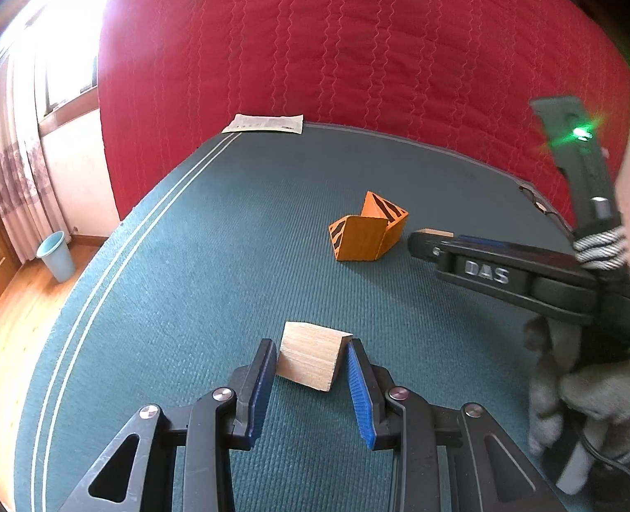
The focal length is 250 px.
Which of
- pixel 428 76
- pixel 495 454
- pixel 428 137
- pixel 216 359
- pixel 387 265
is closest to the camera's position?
pixel 495 454

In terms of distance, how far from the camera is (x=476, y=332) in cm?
14.9

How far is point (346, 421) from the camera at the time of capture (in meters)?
0.105

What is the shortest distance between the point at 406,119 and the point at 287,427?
1.876 feet

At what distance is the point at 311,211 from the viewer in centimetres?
23.3

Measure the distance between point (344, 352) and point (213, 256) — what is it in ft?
0.393

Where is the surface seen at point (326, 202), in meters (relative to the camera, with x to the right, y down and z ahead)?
(0.011, -0.053, 0.247)

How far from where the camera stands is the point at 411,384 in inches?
4.76

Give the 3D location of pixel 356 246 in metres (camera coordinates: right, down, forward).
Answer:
(0.029, -0.007, 0.178)

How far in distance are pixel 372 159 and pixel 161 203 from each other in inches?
11.41

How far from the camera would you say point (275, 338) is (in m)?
0.137

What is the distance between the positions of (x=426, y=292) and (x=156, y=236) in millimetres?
225

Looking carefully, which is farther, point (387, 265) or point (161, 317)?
point (387, 265)

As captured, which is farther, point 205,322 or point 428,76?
point 428,76

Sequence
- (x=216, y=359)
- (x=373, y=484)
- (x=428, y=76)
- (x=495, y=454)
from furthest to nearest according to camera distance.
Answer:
(x=428, y=76)
(x=216, y=359)
(x=373, y=484)
(x=495, y=454)

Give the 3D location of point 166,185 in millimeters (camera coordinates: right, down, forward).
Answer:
(-173, -86, 256)

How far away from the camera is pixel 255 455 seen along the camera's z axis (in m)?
0.088

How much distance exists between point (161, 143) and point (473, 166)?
2.383 feet

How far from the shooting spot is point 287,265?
0.588ft

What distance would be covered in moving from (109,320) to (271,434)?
5.13 inches

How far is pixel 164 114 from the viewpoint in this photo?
0.472 meters

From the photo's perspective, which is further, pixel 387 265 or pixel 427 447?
pixel 387 265

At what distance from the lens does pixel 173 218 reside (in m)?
0.212
